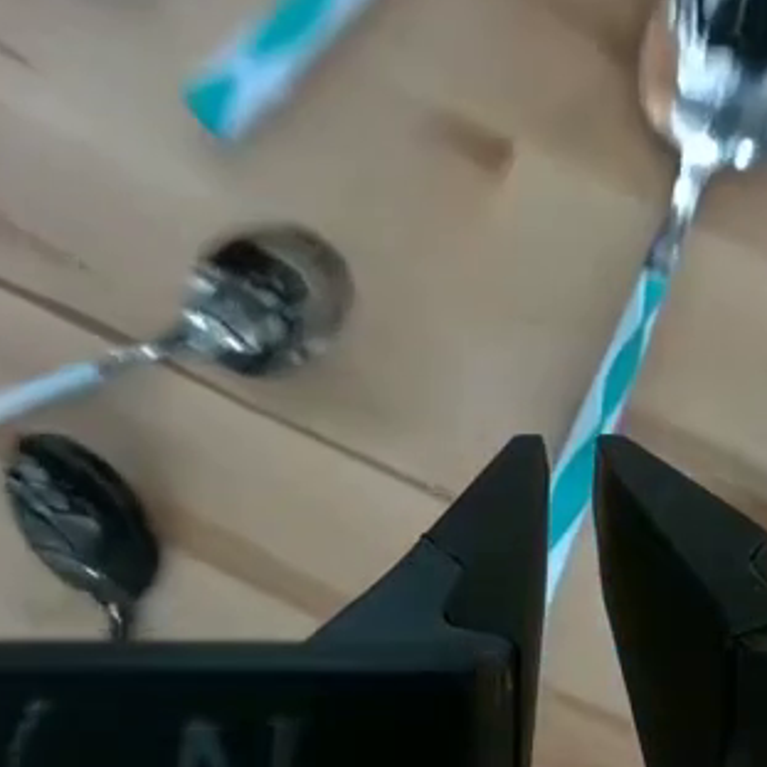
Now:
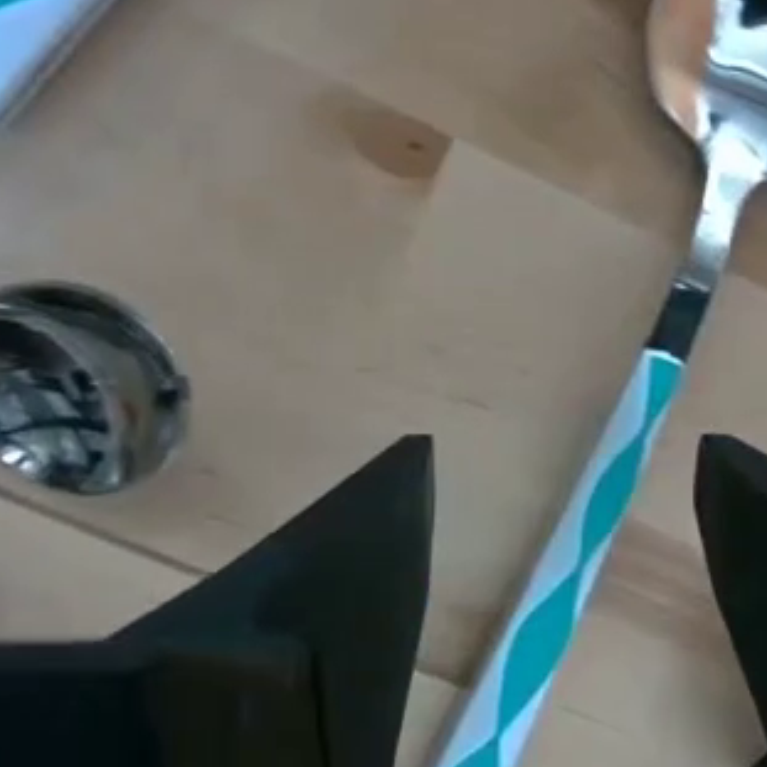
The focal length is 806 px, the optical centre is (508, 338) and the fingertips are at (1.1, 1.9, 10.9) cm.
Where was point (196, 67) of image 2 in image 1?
[361, 102]
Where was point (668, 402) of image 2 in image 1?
[657, 307]
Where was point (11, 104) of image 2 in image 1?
[255, 123]
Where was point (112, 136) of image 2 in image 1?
[307, 146]
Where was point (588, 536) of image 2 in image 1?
[606, 403]
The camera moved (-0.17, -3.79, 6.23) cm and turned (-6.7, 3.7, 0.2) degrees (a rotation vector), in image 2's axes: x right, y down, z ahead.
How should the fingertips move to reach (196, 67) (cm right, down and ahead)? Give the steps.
Match in image 1: (361, 102)
Lens distortion: small
Without the rotation = (361, 102) rotated by (6.7, -3.7, -0.2) degrees = (298, -8)
Shift in x = 298 − 196 = 102 px
Pixels from centre = 298 − 508 = -210 px
Depth = (focal length × move right − pixels from centre × move ahead) ÷ shift = (806 × (-0.17) − (-210) × 6.23) ÷ 102 = (-137.02 − (-1308.3)) ÷ 102 = 1171.28 ÷ 102 = 11.5 cm
Right of the camera = (x − centre x) × depth ÷ focal length = (196 − 508) × 11.5 ÷ 806 = -4.5 cm
Down from the camera = (y − centre y) × depth ÷ focal length = (67 − 338) × 11.5 ÷ 806 = -3.9 cm
From the fingertips = (right, down, depth) − fingertips = (-4.5, -3.9, 11.5) − (1.1, 1.9, 10.9) = (-5.6, -5.8, 0.6) cm
If I closed now, would that point be between the fingertips? no
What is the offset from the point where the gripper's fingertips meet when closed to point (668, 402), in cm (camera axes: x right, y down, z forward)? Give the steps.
Match in image 1: (657, 307)
Lens distortion: small
Without the rotation = (657, 307) rotated by (6.7, -3.7, -0.2) degrees = (605, 212)
Shift in y = 212 − 402 = -190 px
Pixels from centre = 212 − 338 = -126 px
Depth = (focal length × move down − pixels from centre × move ahead) ÷ shift = (806 × (-3.79) − (-126) × 6.23) ÷ (-190) = (-3054.74 − (-784.98)) ÷ (-190) = -2269.76 ÷ (-190) = 11.9 cm
Right of the camera = (x − centre x) × depth ÷ focal length = (668 − 508) × 11.9 ÷ 806 = 2.4 cm
Down from the camera = (y − centre y) × depth ÷ focal length = (402 − 338) × 11.9 ÷ 806 = 0.9 cm
From the fingertips = (right, down, depth) − fingertips = (2.4, 0.9, 11.9) − (1.1, 1.9, 10.9) = (1.3, -1.0, 1.0) cm
If I closed now, would that point be between the fingertips? maybe
